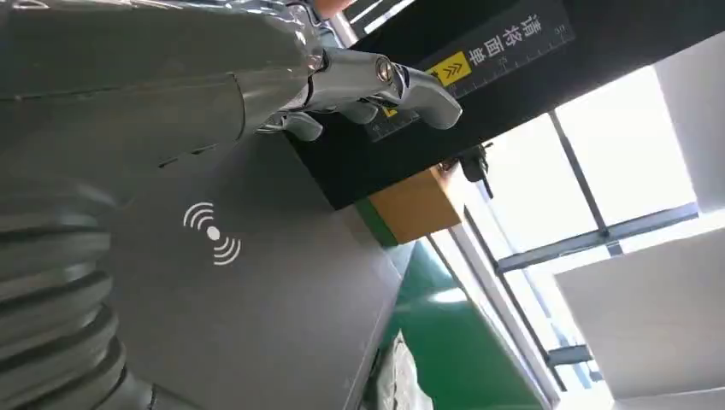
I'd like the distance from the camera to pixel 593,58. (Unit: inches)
12 in
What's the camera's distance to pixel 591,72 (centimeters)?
30 cm
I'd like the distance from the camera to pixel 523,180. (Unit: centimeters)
231 cm
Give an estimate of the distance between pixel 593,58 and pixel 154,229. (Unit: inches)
14 in
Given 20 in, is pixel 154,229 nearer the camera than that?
Yes
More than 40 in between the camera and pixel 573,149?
Yes
